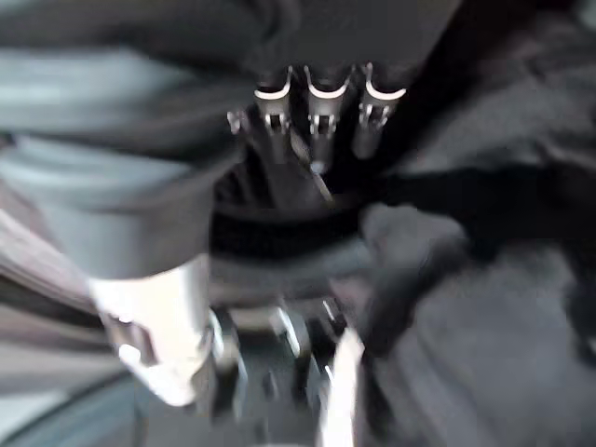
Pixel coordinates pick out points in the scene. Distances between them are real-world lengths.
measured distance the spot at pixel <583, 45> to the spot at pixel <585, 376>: 168 mm
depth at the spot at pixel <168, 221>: 77 mm
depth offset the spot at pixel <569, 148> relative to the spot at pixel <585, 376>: 43 mm
